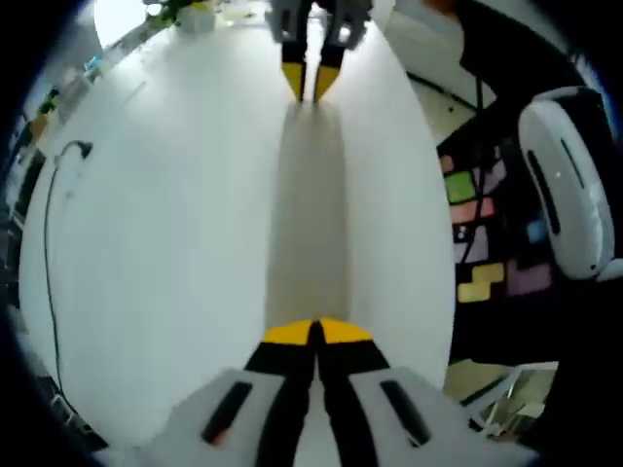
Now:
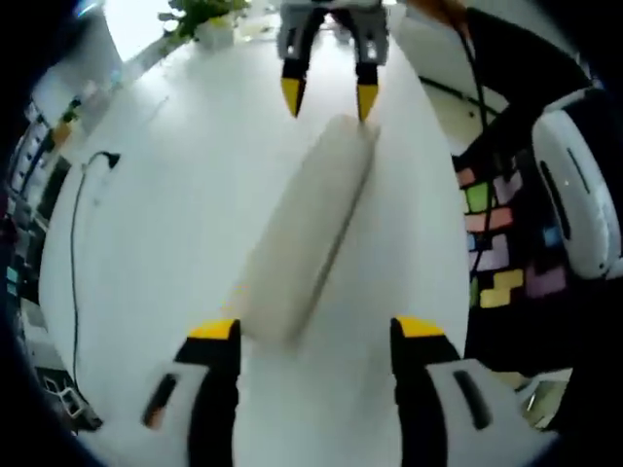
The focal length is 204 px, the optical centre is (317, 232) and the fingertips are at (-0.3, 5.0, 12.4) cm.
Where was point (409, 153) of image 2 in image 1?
[394, 143]
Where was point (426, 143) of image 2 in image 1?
[412, 134]
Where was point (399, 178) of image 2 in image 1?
[384, 168]
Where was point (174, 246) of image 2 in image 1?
[151, 243]
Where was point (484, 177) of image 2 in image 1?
[464, 166]
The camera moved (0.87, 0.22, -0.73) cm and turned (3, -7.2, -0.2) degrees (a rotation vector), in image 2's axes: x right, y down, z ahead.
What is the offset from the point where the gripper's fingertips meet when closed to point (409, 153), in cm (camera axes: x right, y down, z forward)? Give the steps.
Same point in image 1: (394, 143)
Lens distortion: too large to triangulate
Estimated depth ≈ 22.2 cm
Right of the camera ≈ 11.4 cm
Down from the camera ≈ -9.8 cm
Offset = (right, down, depth) − fingertips = (11.4, -9.8, 22.2) − (-0.3, 5.0, 12.4) = (11.7, -14.8, 9.8) cm
Between the fingers? no
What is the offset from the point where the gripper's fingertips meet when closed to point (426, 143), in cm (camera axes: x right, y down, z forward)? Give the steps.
Same point in image 1: (412, 134)
Lens distortion: too large to triangulate
Estimated depth ≈ 23.0 cm
Right of the camera ≈ 14.8 cm
Down from the camera ≈ -12.0 cm
Offset = (right, down, depth) − fingertips = (14.8, -12.0, 23.0) − (-0.3, 5.0, 12.4) = (15.1, -17.0, 10.6) cm
Between the fingers? no
